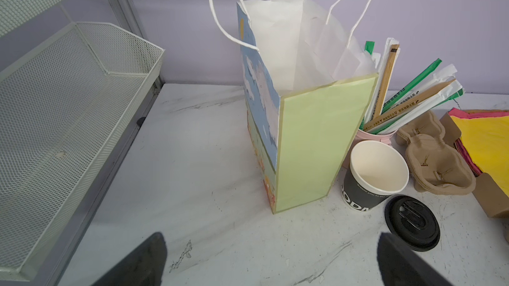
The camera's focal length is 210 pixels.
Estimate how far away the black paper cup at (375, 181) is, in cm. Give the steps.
True size ≈ 11.0 cm
Endpoints: (368, 210), (385, 144)
Apparent size = √((385 − 368)² + (210 − 144)²) = 68 px
Depth = focal length × true size ÷ apparent size = 210 × 11.0 ÷ 68 = 34.0 cm
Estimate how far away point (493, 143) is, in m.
0.448
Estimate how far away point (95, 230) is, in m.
0.365
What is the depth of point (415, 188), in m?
0.424
